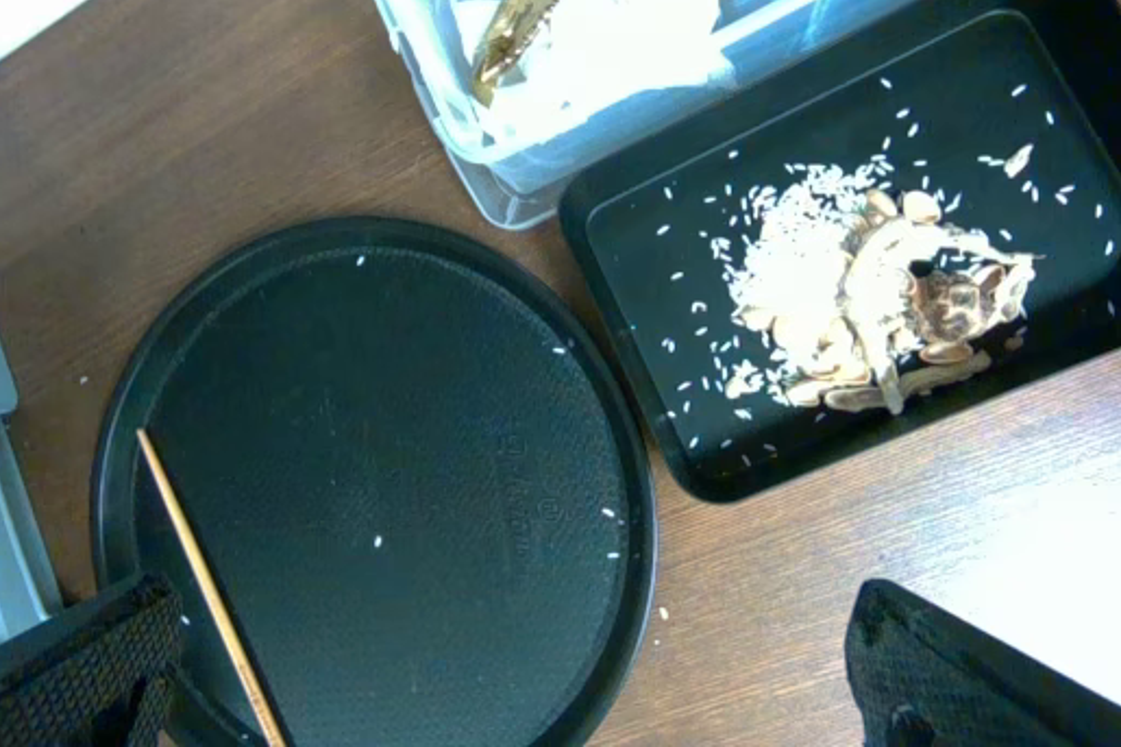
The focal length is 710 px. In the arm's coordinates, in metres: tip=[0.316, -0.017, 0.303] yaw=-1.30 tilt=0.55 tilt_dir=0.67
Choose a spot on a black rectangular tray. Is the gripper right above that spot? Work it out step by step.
Black rectangular tray: pixel (1021, 27)
Where the gripper would land: (641, 460)
Gap right in the picture ≈ 0.195 m
Gap up in the picture ≈ 0.225 m
Picture right, in the arm's axes = (cos(yaw), sin(yaw)) = (cos(-1.30), sin(-1.30)) = (0.267, -0.964)
Picture up, in the arm's axes = (-sin(yaw), cos(yaw)) = (0.964, 0.267)
Move = gap right × picture right + gap up × picture up = 0.195 × (0.267, -0.964) + 0.225 × (0.964, 0.267) = (0.269, -0.128) m
Goal = tip + move = (0.316, -0.017) + (0.269, -0.128) = (0.585, -0.145) m
Distance to move = √(0.269² + (-0.128)²) = 0.298 m
Lined up (within 0.02 m)? 0.298 ≥ 0.02, so no
